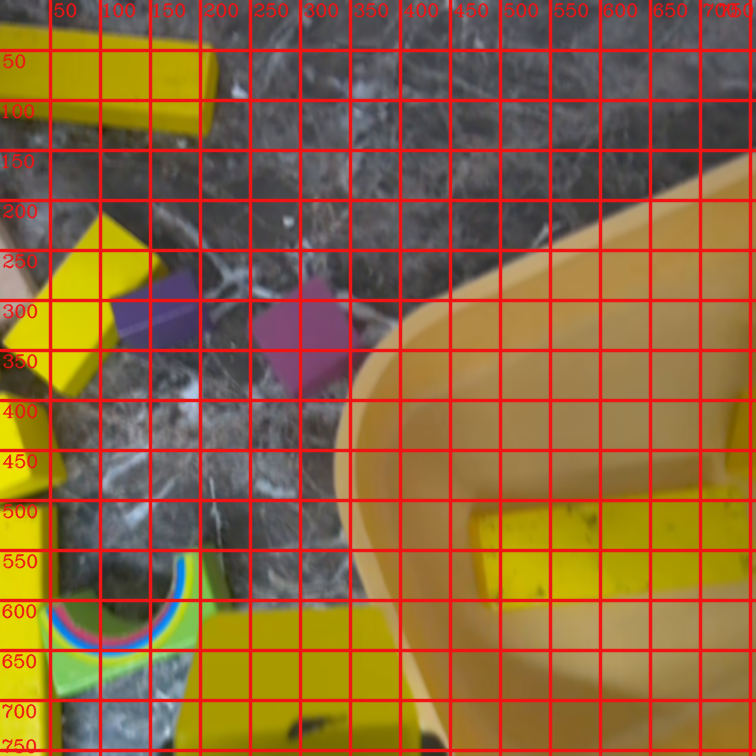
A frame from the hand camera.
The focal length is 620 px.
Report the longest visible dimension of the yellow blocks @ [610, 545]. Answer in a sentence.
I make the yellow blocks @ [610, 545] about 92 millimeters.
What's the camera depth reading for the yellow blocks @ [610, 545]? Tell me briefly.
Looks like 208 millimeters.
